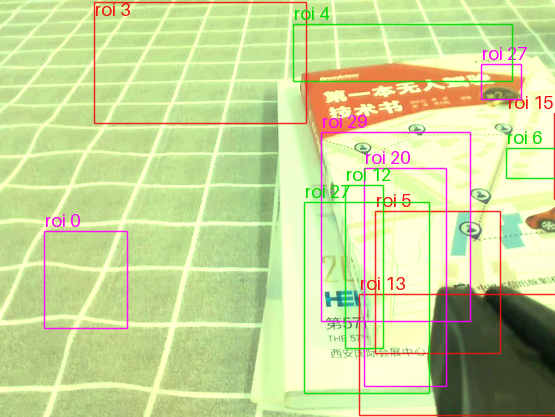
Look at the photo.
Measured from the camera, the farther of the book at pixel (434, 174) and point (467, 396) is the book at pixel (434, 174).
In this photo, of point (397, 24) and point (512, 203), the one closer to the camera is point (512, 203).
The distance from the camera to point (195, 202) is 0.35 m.
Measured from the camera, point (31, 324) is 0.29 m away.
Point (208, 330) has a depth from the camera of 0.27 m.
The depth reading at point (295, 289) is 0.27 m.
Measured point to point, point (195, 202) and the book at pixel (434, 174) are 0.15 m apart.
